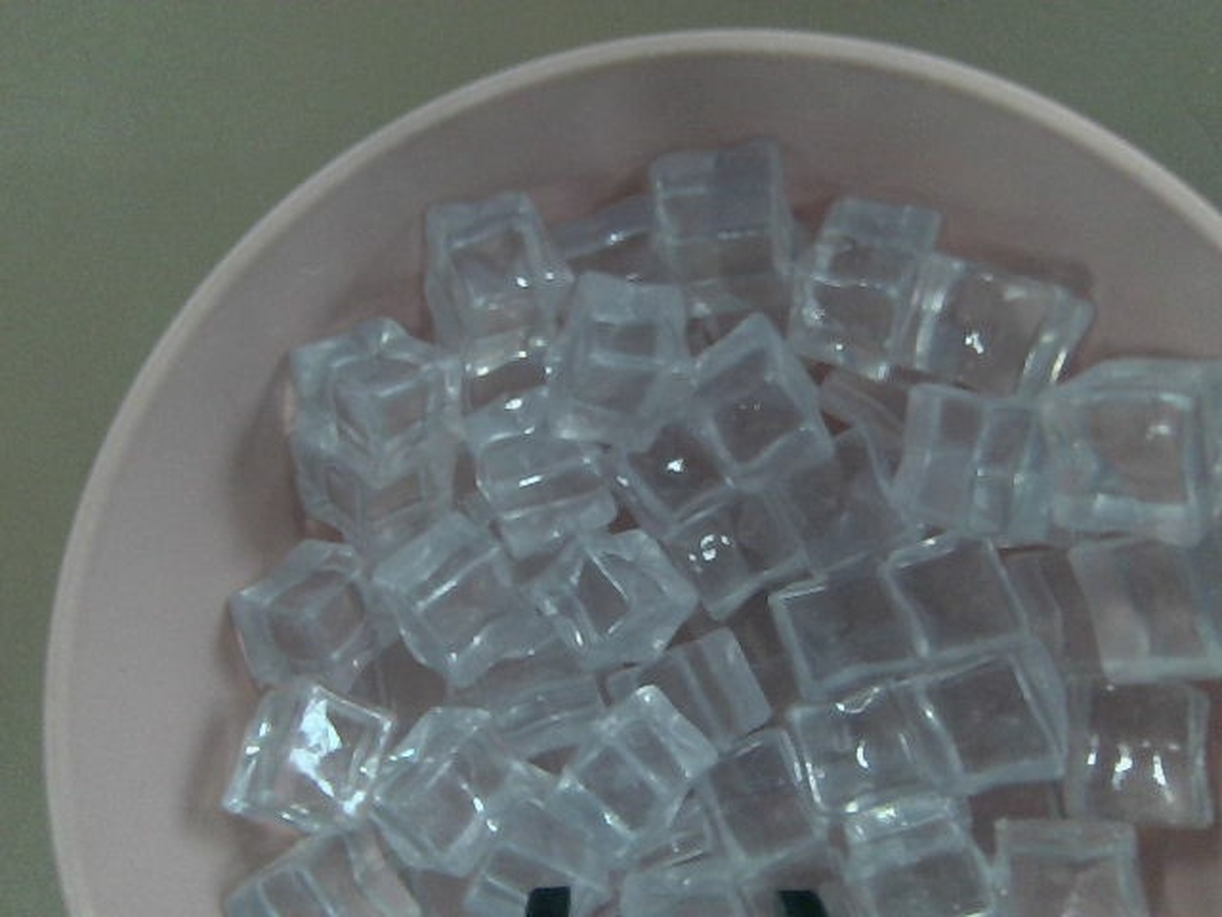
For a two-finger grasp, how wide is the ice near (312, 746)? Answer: roughly 2.4cm
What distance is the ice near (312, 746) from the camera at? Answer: roughly 15.6cm
